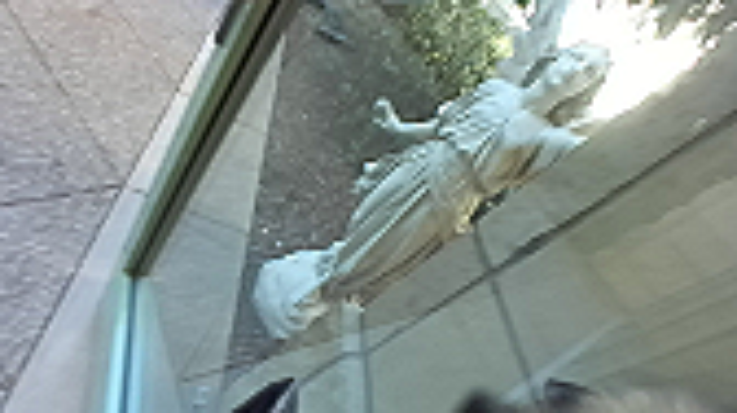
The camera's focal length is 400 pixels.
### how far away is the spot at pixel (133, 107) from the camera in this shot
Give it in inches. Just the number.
67.2

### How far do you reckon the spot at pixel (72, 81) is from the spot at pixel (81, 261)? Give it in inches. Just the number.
32.2

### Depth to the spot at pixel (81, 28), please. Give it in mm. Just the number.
1692

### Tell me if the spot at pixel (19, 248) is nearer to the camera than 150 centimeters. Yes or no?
yes

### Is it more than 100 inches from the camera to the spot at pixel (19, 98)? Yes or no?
no

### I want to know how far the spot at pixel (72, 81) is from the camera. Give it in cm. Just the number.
157.8

